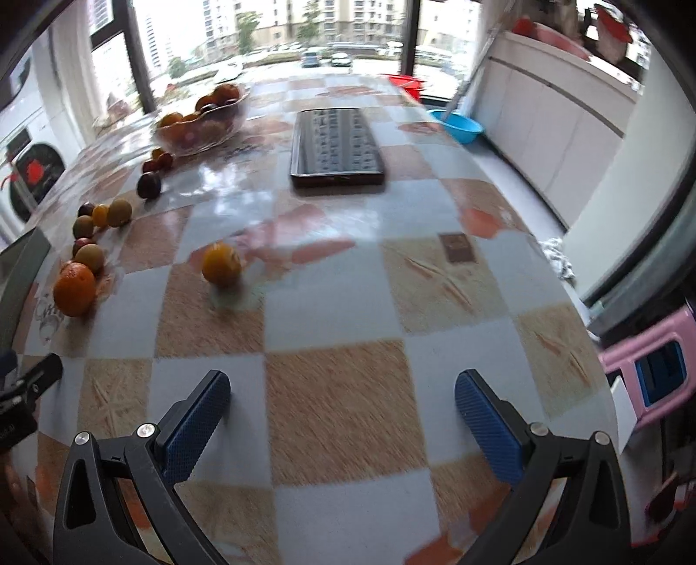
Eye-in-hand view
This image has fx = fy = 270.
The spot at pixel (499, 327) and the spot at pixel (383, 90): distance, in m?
0.420
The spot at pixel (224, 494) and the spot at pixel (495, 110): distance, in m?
1.893
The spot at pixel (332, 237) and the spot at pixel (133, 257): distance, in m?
0.152
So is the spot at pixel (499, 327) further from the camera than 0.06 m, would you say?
Yes
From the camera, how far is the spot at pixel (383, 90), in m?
0.342
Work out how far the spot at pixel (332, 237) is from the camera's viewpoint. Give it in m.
0.162
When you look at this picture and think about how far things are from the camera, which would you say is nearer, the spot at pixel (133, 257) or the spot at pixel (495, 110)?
spot at pixel (133, 257)
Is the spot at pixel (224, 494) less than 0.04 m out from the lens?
No
